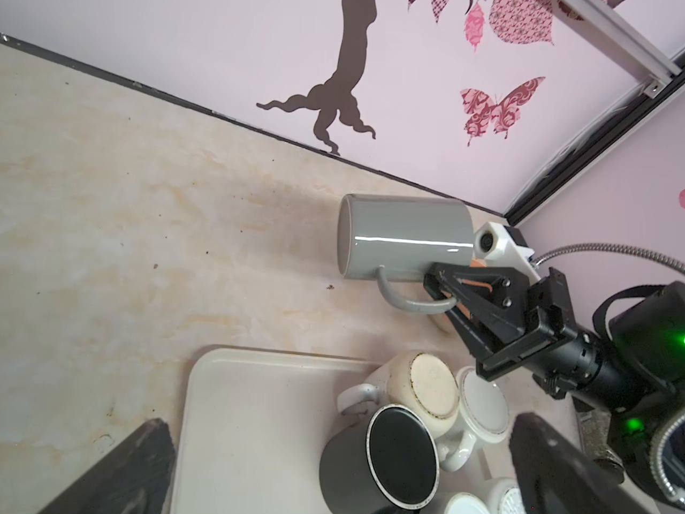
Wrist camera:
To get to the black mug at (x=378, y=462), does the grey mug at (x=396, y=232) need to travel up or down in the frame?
Down.
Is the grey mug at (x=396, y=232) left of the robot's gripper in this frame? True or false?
False.
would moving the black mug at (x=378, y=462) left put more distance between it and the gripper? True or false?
False.
